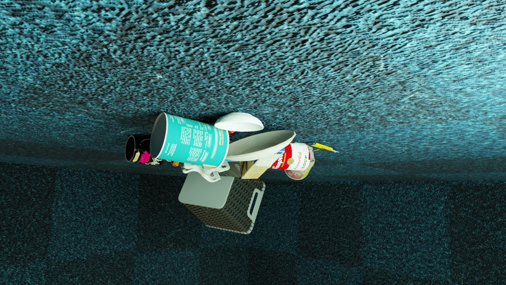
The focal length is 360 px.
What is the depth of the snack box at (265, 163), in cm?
103.2
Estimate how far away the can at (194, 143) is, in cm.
79.7
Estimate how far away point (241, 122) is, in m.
0.753
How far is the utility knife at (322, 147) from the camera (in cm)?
115.4
